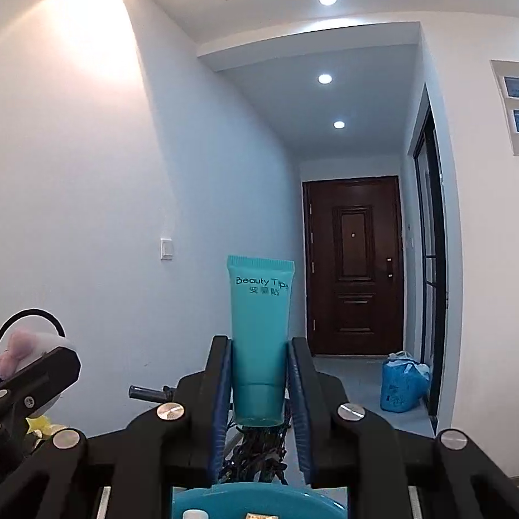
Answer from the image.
The distance from the camera to the teal tube at pixel <260, 281> is 0.4 feet.
The blue bag at pixel <406, 379> sits 7.7 feet from the camera.
